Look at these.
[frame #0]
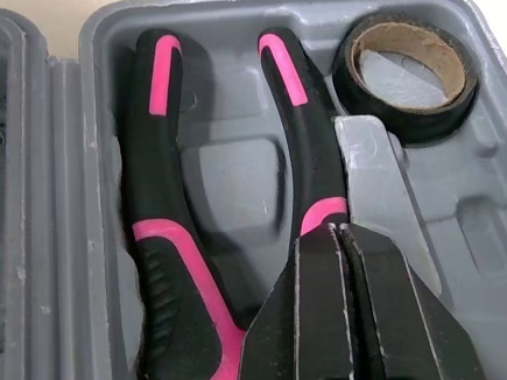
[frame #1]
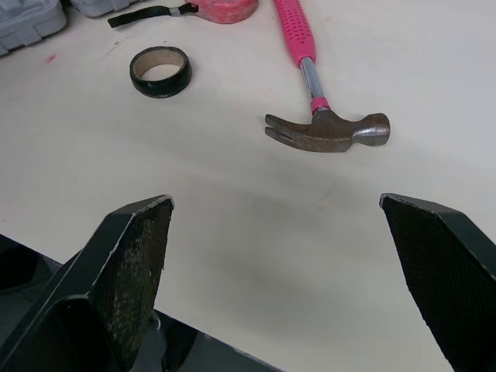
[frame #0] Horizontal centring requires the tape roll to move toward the left.
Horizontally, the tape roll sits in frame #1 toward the left.
